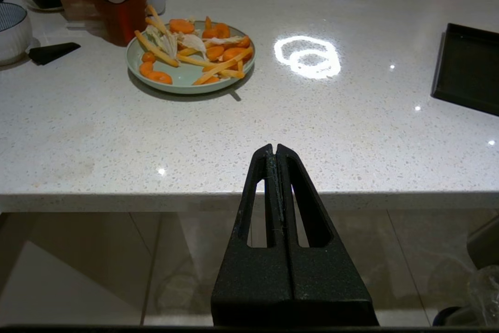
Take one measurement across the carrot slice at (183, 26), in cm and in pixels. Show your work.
Actual span ≈ 3.9 cm
Opposite edges: (169, 26), (194, 26)
Apparent span = 194 - 169 = 25 px
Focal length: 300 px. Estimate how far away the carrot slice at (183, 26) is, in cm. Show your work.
Distance from the camera = focal length * actual span / apparent span = 300 * 3.9 / 25 = 46.8 cm
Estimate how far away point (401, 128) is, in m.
0.402
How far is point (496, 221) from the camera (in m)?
1.115
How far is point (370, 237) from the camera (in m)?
1.252
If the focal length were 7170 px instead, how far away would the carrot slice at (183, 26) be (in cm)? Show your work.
Distance from the camera = focal length * actual span / apparent span = 7170 * 3.9 / 25 = 1118.5 cm
